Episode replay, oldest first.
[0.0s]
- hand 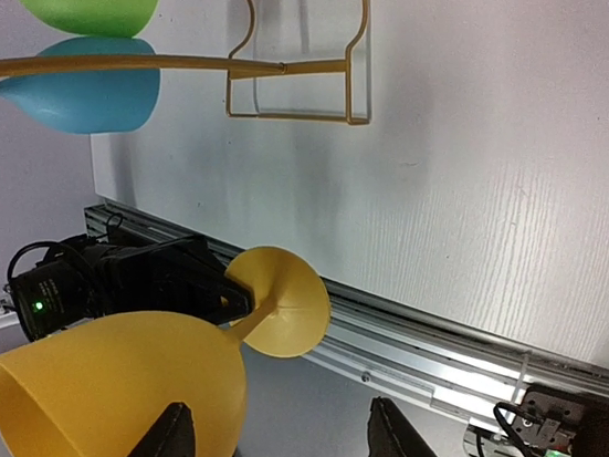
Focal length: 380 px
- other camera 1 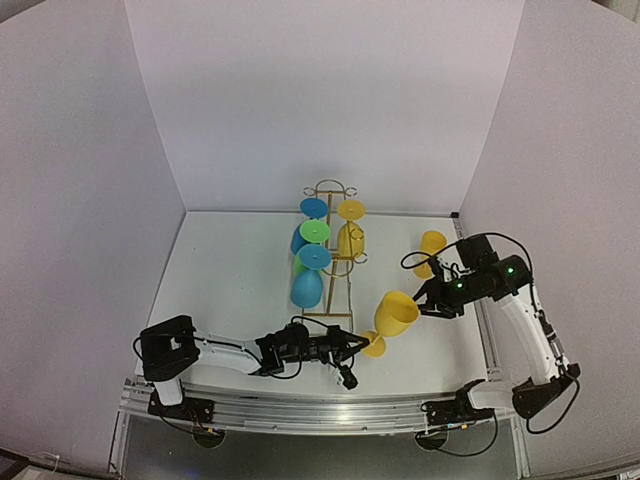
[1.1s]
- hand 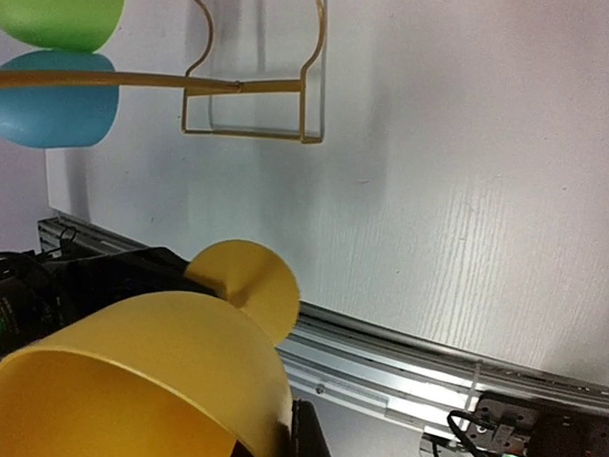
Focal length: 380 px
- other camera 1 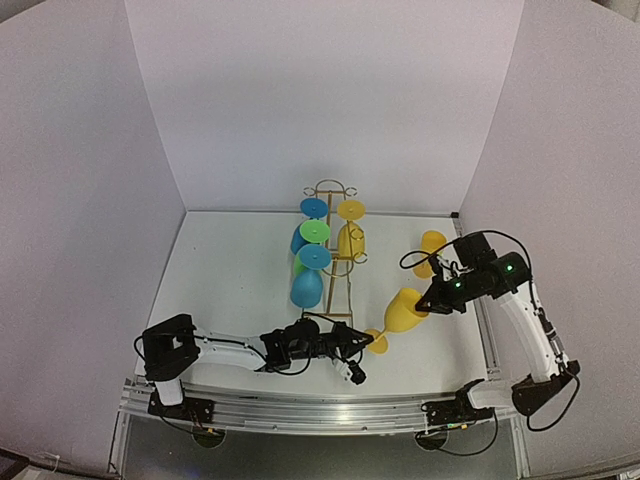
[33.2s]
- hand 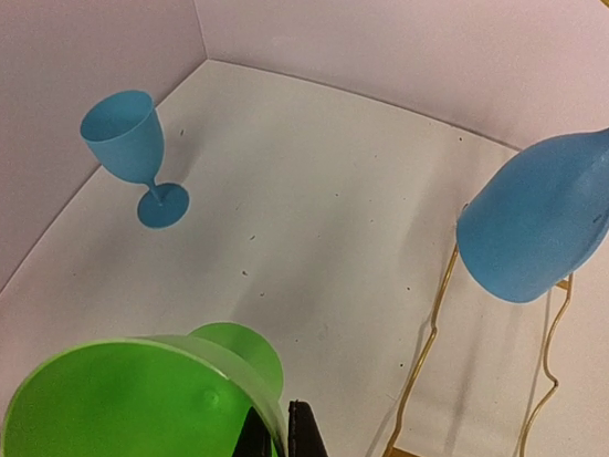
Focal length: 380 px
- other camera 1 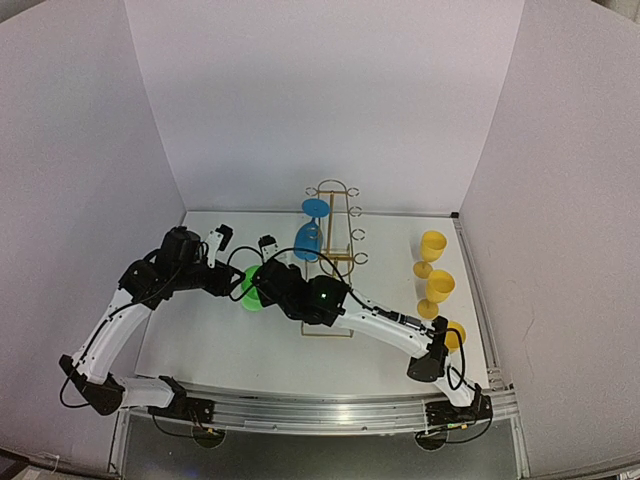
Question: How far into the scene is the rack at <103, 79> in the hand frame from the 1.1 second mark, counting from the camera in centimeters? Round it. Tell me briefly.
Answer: 22cm, roughly.

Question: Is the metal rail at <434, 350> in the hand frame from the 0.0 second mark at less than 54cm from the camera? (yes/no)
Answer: yes

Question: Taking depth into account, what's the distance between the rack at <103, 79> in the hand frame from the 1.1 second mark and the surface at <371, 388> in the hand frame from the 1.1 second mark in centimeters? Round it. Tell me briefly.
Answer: Just about 40cm.

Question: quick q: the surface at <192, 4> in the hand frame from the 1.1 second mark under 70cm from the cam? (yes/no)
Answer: yes

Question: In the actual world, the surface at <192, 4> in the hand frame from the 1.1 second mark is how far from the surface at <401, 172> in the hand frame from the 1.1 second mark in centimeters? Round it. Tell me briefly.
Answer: It comes to 34cm.

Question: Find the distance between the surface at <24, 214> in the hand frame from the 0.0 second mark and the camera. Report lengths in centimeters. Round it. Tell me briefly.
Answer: 66cm from the camera.

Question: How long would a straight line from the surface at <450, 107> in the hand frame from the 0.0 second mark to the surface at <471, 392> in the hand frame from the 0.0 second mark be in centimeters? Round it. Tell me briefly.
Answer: Somewhere around 29cm.

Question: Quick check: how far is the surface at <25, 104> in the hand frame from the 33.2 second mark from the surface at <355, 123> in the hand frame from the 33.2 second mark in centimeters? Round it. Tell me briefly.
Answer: About 47cm apart.

